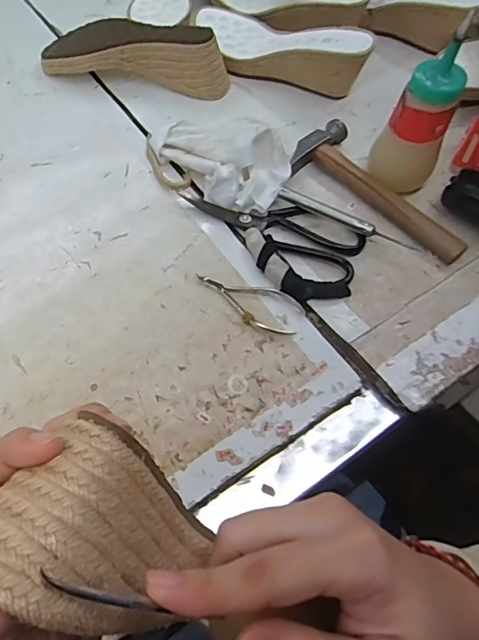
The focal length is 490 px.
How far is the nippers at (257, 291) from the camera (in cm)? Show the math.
Edge pixels: (203, 284), (296, 302)
Physical size: about 8.8 cm
Size in pixels = sqrt((296 - 203)^2 + (302 - 284)^2) = 95 px
Distance = focal length * physical size / size in pixels = 490 * 8.8 / 95 = 45.4 cm
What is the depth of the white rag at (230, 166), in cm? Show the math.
Edge pixels: (157, 155), (288, 155)
Physical size: about 14.2 cm
Size in pixels = 288 - 157 = 131 px
Distance = focal length * physical size / size in pixels = 490 * 14.2 / 131 = 53.1 cm
